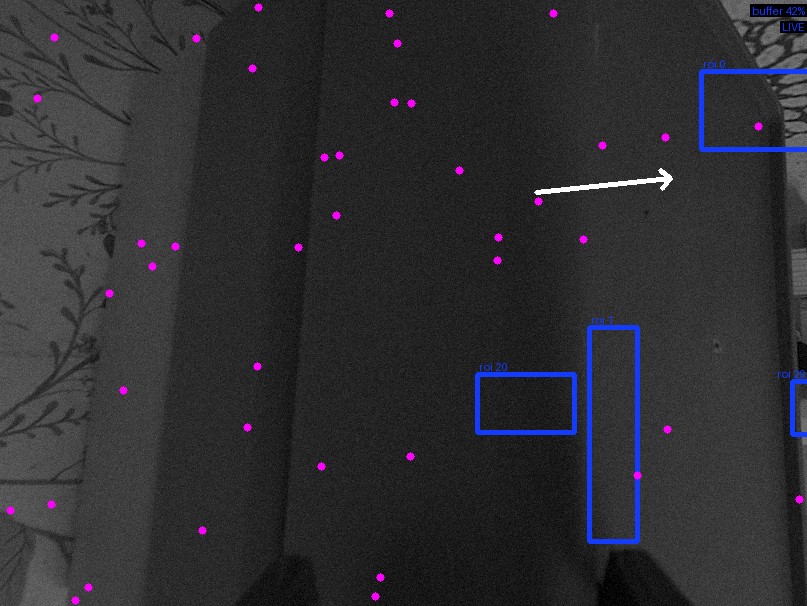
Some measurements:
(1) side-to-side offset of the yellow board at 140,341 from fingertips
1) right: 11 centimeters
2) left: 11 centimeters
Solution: 2)
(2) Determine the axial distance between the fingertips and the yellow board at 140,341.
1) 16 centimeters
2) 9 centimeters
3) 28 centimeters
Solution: 2)
